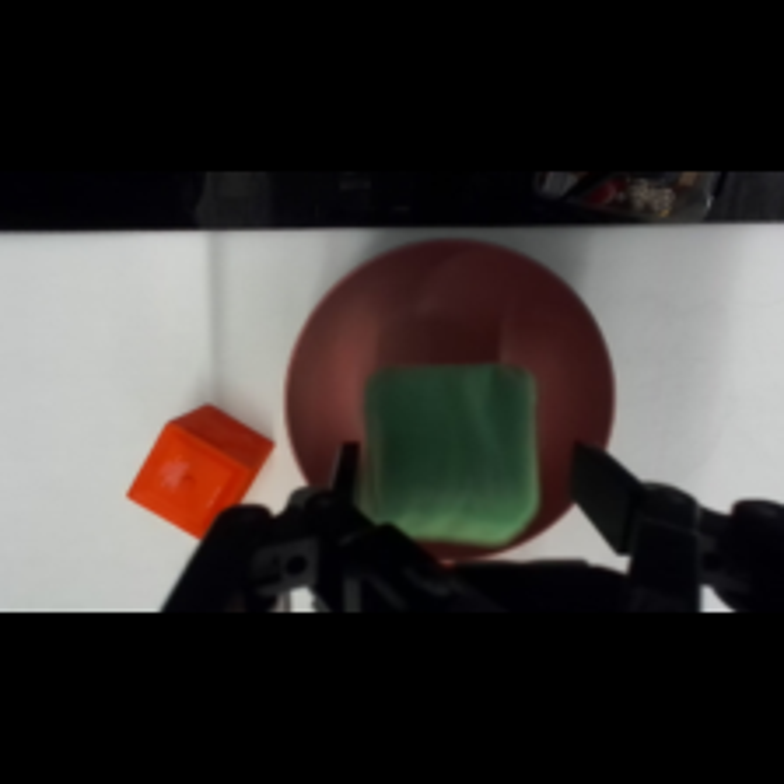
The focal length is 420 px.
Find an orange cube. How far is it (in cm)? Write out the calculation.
Pixel: (201, 463)
Edge pixels: (171, 519), (230, 420)
Apparent size = √((230 − 171)² + (519 − 420)²) = 115 px
Physical size ≈ 6.9 cm
Distance = focal length × physical size ÷ apparent size = 420 × 6.9 ÷ 115 = 25.2 cm
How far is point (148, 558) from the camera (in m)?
0.315
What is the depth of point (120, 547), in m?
0.314
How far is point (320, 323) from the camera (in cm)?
23.9
